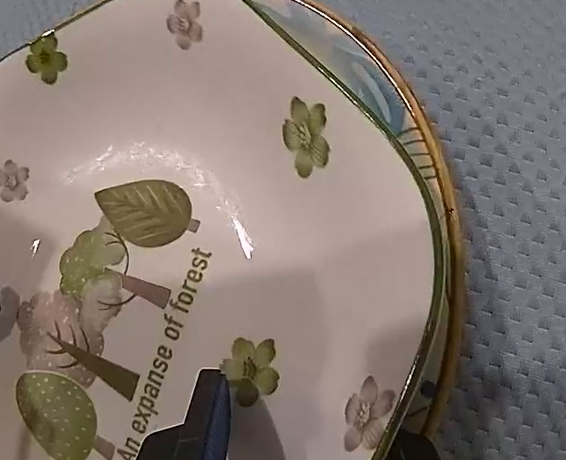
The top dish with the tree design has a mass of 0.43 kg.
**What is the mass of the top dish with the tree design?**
The top dish has a mass of 0.43 kg.

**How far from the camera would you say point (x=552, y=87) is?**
5.5 in

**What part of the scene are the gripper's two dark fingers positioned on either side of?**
the top dish's rim

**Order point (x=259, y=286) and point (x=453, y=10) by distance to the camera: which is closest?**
point (x=259, y=286)

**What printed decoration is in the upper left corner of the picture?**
a green flower

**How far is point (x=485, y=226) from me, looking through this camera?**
5.5 in

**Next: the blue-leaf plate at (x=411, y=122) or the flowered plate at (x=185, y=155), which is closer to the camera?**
the blue-leaf plate

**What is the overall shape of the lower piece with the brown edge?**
Round

